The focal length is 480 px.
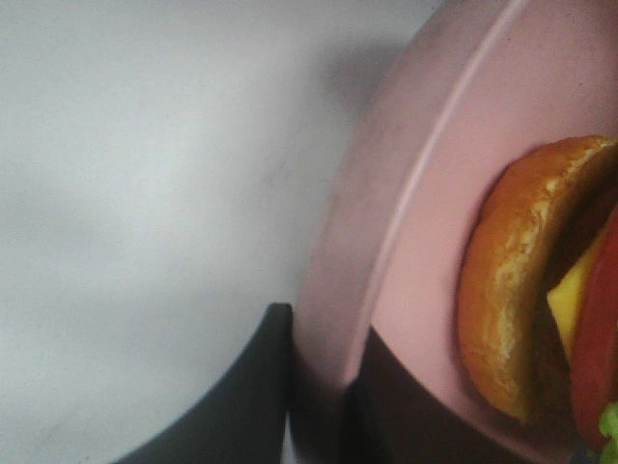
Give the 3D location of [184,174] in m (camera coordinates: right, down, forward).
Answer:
(-0.048, -0.015, 0.185)

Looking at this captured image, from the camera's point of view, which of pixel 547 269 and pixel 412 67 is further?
pixel 547 269

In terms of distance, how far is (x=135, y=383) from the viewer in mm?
195

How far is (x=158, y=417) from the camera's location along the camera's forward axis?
0.669 feet

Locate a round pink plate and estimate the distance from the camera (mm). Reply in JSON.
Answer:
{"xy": [425, 213], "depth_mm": 131}

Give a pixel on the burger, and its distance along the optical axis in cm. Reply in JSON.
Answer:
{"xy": [520, 291], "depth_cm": 13.2}

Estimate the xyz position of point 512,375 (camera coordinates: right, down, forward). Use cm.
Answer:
(5.7, 4.6, 13.6)

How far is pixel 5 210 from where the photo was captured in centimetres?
15.7

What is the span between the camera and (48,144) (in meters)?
0.159

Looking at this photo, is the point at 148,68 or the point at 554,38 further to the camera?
the point at 148,68

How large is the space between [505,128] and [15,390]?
18.4 cm

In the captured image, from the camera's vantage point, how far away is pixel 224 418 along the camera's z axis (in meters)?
0.070

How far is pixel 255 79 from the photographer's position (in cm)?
19.1

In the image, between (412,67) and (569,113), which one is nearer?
(412,67)

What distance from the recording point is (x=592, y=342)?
4.60 inches

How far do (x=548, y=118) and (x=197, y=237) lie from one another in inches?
5.19

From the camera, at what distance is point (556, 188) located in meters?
0.131

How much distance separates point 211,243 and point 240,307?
34 mm

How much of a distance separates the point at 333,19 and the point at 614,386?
16.3 cm
